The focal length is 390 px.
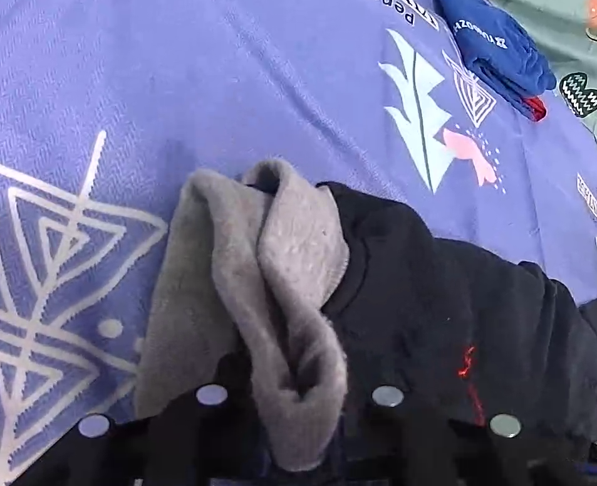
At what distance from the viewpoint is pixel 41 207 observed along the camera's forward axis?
0.116 metres

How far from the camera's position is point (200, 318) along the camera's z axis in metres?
0.117

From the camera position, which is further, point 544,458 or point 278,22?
point 278,22

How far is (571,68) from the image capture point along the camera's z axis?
1.996ft

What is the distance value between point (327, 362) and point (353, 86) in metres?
0.221

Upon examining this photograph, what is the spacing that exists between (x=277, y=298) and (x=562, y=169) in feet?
2.011

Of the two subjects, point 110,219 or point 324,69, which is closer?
point 110,219

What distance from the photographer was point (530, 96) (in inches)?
17.64

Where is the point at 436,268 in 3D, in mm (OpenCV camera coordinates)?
(58, 11, 154)

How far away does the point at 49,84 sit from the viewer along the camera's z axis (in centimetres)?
13.1

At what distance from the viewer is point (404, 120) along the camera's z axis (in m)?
0.280

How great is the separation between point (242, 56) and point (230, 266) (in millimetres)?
157

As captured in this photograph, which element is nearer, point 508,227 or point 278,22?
point 278,22

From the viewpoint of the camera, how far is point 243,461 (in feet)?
0.232

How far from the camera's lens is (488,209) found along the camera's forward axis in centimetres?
31.2

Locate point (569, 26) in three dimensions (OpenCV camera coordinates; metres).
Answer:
(0.511, -0.399, 0.505)

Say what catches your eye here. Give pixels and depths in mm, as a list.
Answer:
- bed (47, 31): 136 mm
- folded blue garment (485, 31): 409 mm

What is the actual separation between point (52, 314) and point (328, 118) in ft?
0.604
